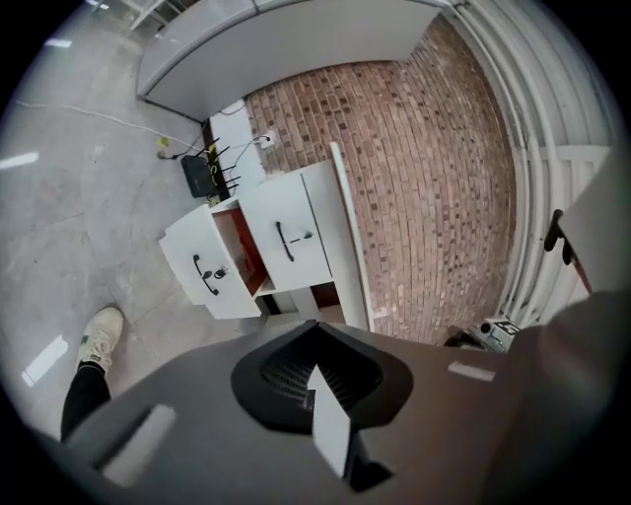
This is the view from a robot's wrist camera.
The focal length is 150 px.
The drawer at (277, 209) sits 36.2 cm from the camera.
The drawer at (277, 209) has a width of 17.2 cm.
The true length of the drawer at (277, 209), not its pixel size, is 30.3 cm.
